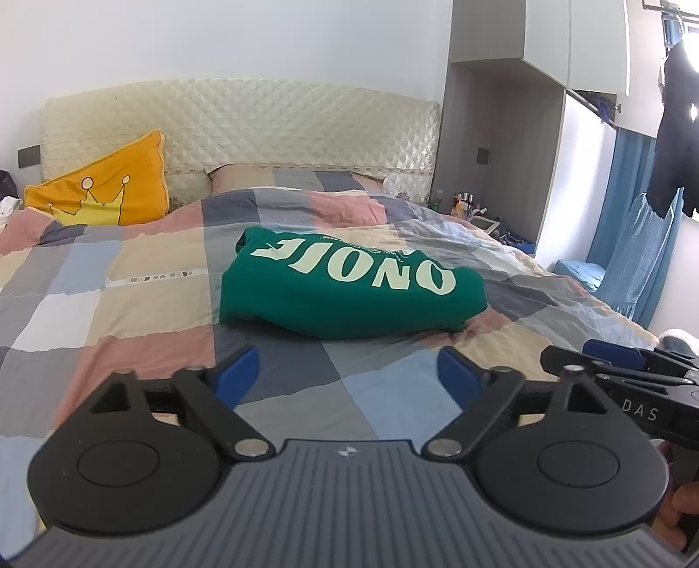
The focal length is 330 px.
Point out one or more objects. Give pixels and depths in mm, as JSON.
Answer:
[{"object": "quilted headboard", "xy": [262, 131], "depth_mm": 1152}, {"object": "green sweatshirt", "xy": [350, 293], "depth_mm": 499}, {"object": "patchwork bed cover", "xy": [131, 306], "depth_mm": 503}, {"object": "yellow crown cushion", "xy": [105, 192], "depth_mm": 849}]

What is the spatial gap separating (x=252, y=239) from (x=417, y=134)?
109.5cm

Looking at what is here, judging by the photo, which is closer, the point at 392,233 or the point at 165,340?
the point at 165,340

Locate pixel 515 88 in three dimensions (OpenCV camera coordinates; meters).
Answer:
(0.865, -0.953, 1.329)

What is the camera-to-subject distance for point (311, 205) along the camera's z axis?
0.98m

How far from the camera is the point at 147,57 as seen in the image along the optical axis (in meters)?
0.90

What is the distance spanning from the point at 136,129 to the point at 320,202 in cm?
78.8

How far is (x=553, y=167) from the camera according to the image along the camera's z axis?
4.047 feet

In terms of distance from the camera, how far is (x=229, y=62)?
1.04 meters

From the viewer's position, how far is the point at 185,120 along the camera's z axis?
1.02 m

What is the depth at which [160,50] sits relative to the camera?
2.973 feet

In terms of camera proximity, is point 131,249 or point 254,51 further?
point 254,51

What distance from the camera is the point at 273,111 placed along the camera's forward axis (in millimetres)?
1139

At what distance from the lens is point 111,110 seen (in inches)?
34.59

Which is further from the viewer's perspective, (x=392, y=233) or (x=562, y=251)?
(x=562, y=251)

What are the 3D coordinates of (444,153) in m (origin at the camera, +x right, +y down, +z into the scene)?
(0.474, -0.591, 1.493)

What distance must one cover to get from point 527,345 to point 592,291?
3.350ft

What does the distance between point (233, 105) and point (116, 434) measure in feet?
4.22
